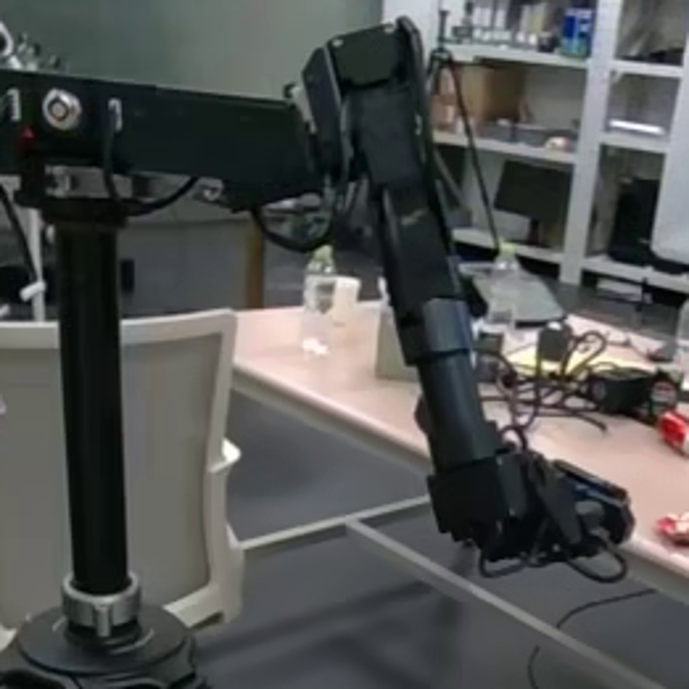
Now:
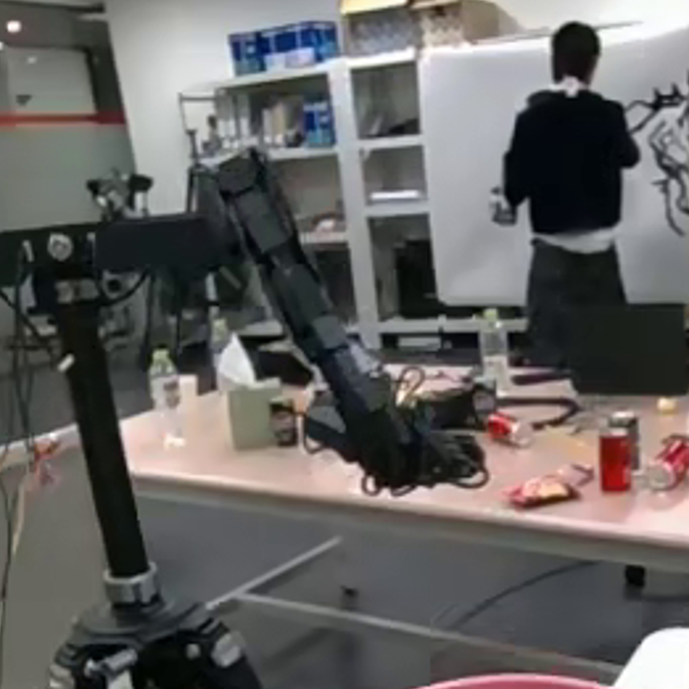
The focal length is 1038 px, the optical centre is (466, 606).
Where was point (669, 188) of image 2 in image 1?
out of view
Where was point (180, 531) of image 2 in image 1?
[319, 430]
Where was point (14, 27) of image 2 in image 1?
out of view
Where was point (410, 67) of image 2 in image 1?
out of view
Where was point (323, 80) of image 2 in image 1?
out of view
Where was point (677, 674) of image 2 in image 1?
out of view
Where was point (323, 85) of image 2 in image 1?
out of view
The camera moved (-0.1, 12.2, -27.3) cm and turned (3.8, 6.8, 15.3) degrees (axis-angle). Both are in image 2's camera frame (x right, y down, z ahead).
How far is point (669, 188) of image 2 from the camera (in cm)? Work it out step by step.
Match in image 1: out of view, so can't triangulate
Estimated depth ≈ 587.1 cm
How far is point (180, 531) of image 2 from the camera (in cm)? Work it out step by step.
Match in image 1: (319, 430)
Lens distortion: small
Corrected for the turn = (319, 430) rotated by (-3.8, -6.8, -15.3) degrees = (160, 558)
Disparity in y = 558 - 531 = 27 px
Pixels from centre = 558 - 606 = -48 px
Depth = (focal length * move down - pixels from centre * move ahead) / disparity = (1038 * 12.2 - (-48) * (-27.3)) / 27 = (12663.6 - 1310.4) / 27 = 11353.2 / 27 = 420.5 cm
